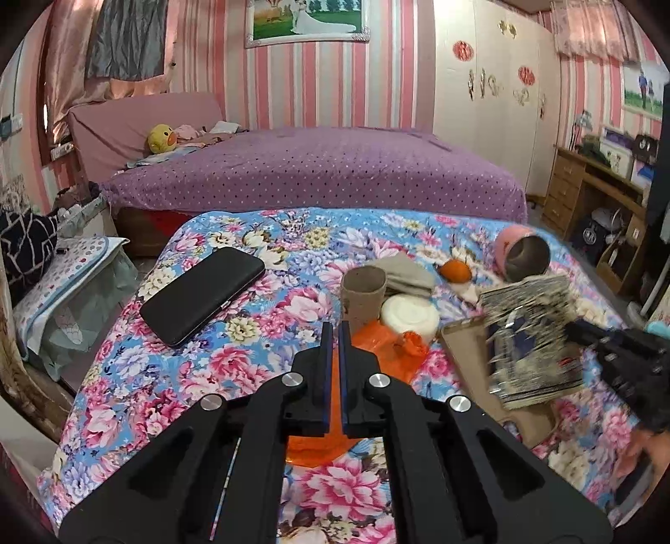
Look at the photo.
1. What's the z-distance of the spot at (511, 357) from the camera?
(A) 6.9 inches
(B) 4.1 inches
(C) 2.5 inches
(A) 6.9 inches
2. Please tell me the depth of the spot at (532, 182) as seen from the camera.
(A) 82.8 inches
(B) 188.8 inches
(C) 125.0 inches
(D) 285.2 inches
(A) 82.8 inches
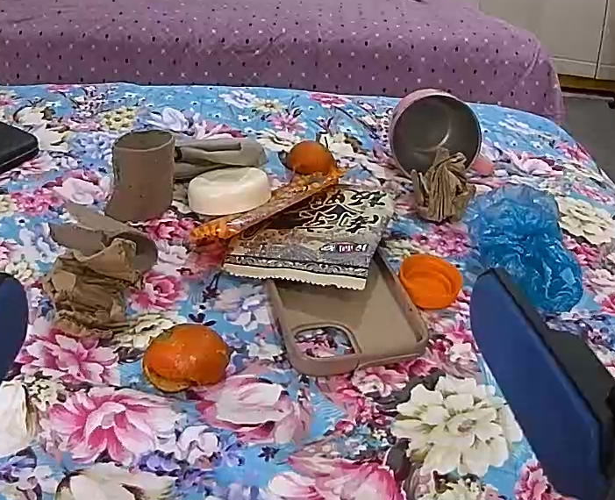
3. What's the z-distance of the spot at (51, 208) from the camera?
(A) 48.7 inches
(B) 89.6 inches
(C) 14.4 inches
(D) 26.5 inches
(C) 14.4 inches
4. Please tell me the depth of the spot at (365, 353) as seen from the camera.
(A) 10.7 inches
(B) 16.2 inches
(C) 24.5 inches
(A) 10.7 inches
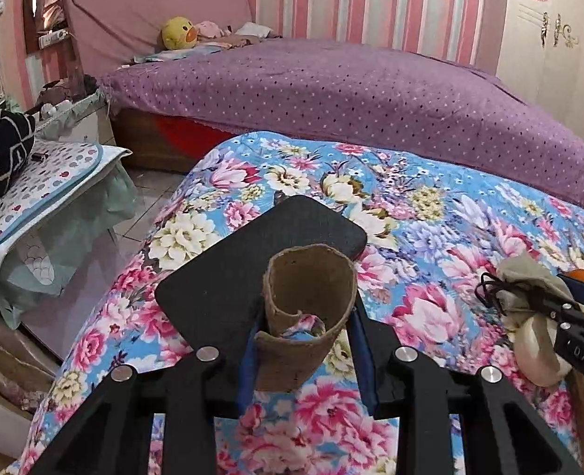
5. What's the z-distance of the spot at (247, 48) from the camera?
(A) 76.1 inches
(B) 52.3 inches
(B) 52.3 inches
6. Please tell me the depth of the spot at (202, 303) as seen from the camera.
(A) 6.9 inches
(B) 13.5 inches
(A) 6.9 inches
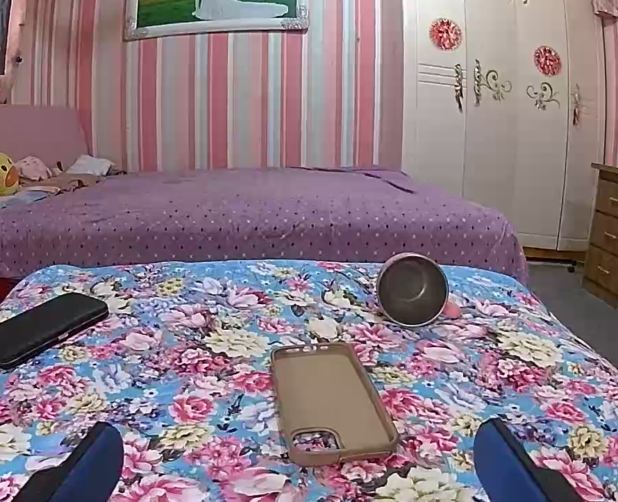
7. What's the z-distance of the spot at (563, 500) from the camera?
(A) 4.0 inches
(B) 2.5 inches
(B) 2.5 inches
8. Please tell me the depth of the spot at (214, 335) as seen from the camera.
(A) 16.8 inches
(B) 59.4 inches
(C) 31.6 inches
(A) 16.8 inches
